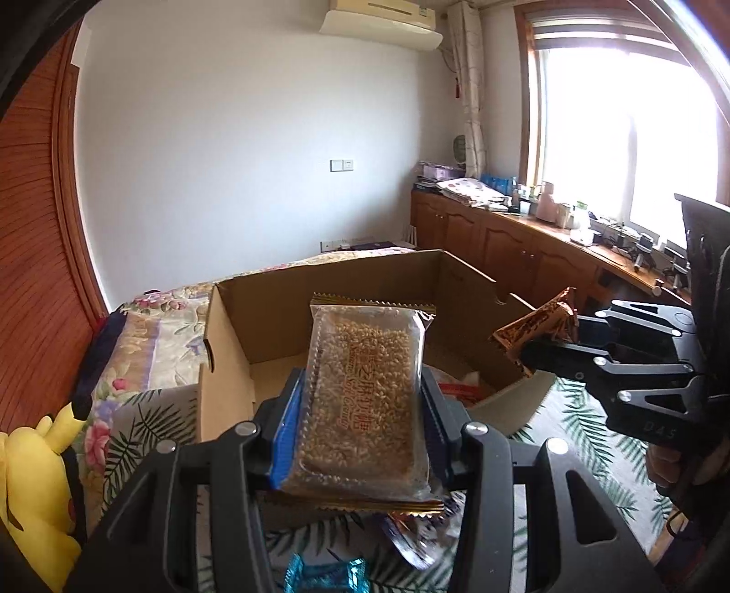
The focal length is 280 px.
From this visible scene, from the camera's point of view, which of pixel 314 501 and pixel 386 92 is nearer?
pixel 314 501

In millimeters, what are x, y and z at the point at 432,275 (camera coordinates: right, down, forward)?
(98, -39, 390)

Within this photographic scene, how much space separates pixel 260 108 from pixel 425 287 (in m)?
1.737

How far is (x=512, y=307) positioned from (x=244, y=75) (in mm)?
1947

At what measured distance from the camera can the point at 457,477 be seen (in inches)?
2.52

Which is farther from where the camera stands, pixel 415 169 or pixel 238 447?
pixel 415 169

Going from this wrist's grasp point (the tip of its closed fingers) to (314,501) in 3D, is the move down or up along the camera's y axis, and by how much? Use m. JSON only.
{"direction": "down", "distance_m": 0.032}

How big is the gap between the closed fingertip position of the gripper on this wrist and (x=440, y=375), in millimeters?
220

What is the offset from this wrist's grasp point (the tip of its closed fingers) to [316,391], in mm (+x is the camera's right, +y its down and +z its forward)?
(-18, 0, -26)

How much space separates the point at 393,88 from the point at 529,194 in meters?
1.230

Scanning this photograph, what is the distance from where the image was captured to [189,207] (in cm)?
150.9

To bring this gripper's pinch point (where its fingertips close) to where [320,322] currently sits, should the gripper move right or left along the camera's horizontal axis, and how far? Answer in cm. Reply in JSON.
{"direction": "left", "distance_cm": 1.9}

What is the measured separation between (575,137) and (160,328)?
2363 millimetres

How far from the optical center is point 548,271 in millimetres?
1174

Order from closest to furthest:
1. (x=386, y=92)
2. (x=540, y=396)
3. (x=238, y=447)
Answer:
(x=238, y=447), (x=540, y=396), (x=386, y=92)

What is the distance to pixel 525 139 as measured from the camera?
139.8 cm

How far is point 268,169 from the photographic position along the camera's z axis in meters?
1.624

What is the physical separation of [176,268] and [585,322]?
211.8 cm

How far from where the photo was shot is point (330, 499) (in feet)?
0.251

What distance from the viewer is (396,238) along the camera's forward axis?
2.289 m

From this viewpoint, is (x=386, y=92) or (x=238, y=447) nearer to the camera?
(x=238, y=447)

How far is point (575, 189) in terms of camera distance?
129.7cm

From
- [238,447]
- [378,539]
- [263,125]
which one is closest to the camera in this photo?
[238,447]

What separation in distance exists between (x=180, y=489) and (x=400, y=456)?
7.4 centimetres

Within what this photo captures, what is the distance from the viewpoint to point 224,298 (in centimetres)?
29.3

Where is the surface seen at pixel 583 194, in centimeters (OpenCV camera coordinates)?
(137.9, -68.1, 125.2)

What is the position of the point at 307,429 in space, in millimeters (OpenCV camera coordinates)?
(-20, 46, 94)
